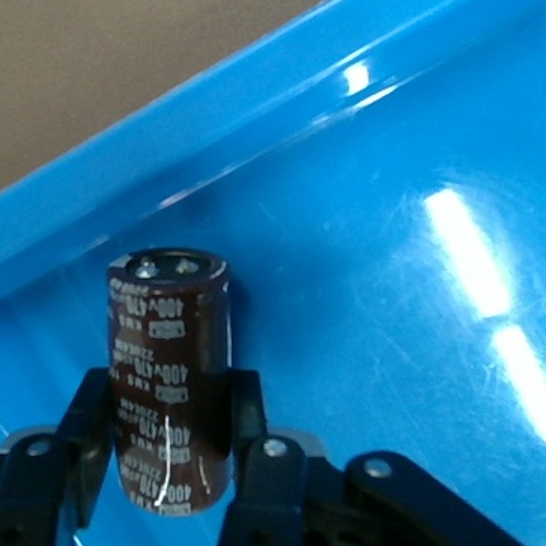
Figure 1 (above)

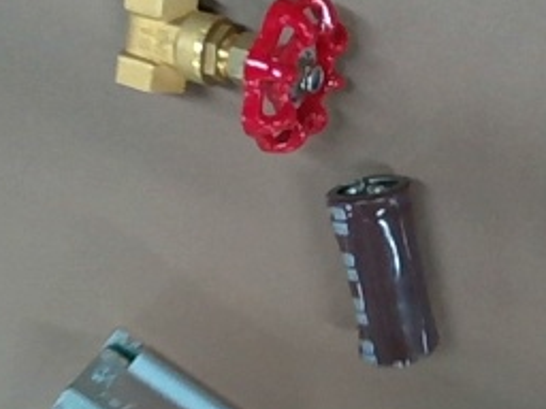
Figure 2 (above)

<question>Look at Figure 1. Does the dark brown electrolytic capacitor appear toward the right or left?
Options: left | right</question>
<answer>left</answer>
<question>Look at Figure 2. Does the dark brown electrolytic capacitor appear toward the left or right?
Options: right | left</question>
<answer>right</answer>
